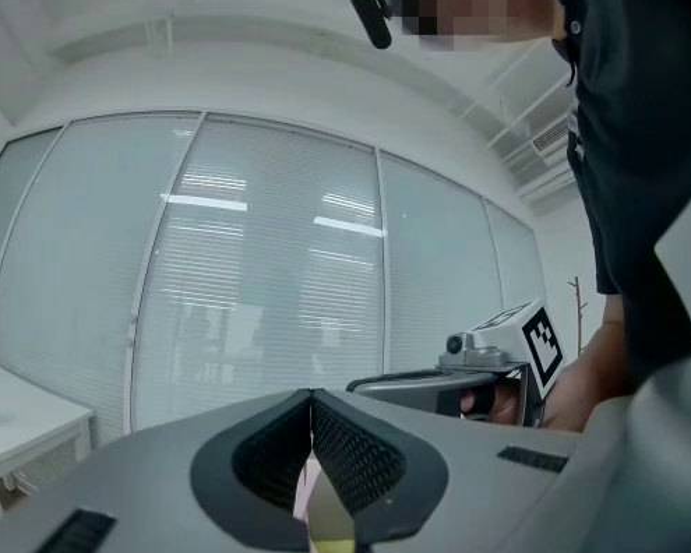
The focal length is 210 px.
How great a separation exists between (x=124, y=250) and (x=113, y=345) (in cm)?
40.9

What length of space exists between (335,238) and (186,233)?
0.691 m

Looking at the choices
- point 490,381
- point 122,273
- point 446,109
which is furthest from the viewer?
point 446,109

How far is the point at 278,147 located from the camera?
41.10 inches

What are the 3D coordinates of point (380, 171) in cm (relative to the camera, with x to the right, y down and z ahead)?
(22.9, -65.2, 126.1)

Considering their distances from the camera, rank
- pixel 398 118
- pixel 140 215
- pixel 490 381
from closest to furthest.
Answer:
1. pixel 490 381
2. pixel 140 215
3. pixel 398 118

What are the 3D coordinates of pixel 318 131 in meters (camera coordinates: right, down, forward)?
(-0.136, -0.892, 1.165)

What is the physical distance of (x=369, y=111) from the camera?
1430 mm

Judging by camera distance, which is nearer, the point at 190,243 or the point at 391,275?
the point at 190,243

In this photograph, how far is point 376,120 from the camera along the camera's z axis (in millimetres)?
1420

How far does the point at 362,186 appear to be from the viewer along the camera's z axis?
3.903ft

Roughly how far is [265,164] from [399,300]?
993mm

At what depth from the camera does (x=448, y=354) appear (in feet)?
0.664

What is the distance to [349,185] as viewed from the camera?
1155mm

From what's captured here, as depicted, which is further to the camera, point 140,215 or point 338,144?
point 338,144

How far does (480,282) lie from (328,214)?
45.44 inches

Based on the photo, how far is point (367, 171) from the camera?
4.082 feet

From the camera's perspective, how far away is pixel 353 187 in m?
1.162

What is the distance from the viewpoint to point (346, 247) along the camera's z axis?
104.2cm

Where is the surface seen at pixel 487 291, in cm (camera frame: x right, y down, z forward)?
(103.1, 9.5, 143.0)

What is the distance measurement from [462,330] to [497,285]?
1.925 ft

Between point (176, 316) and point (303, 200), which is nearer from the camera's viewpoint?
point (176, 316)

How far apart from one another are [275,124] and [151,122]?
0.763m
